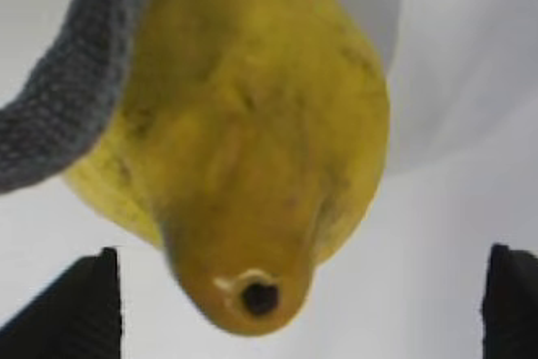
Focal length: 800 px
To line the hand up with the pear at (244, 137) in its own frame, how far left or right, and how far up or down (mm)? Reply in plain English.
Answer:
The alignment correction needed for the pear at (244, 137) in gripper coordinates is 8mm left and 20mm up.
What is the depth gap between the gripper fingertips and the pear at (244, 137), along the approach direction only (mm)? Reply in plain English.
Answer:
The remaining forward travel before the fingers are even with the pear at (244, 137) is 18mm.
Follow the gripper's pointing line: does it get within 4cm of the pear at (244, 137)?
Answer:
yes
